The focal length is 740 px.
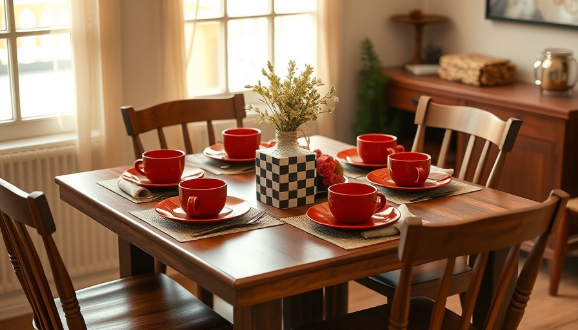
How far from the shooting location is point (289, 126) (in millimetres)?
1958

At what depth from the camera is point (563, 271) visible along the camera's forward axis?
11.5 feet

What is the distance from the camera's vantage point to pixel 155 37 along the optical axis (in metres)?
3.32

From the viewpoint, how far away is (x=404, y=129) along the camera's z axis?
13.8 feet

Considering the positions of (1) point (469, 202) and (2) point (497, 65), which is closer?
(1) point (469, 202)

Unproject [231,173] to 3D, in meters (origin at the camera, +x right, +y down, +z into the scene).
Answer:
(-0.18, 0.03, 2.28)

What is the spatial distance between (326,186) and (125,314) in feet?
2.13

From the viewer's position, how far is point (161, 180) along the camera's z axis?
2.09 meters

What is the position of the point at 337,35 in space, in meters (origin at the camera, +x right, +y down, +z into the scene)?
(0.25, -0.67, 3.80)

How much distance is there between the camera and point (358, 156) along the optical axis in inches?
94.9

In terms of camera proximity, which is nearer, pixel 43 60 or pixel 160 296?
pixel 160 296

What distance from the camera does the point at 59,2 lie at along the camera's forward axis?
3088mm

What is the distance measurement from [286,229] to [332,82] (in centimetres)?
216

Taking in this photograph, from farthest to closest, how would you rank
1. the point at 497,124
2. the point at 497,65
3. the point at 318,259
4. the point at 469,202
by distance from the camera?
the point at 497,65 → the point at 497,124 → the point at 469,202 → the point at 318,259

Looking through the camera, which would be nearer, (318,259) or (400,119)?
(318,259)

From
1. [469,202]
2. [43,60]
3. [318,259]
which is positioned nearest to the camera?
[318,259]

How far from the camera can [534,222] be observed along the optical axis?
1.53 metres

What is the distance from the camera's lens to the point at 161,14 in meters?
3.28

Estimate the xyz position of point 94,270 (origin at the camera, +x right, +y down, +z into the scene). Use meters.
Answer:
(-0.88, 0.48, 3.33)

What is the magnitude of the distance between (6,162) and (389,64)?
2.18 meters

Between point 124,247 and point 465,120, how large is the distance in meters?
1.21

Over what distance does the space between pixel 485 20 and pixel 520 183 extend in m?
1.03

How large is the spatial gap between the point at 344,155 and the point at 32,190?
4.75 ft
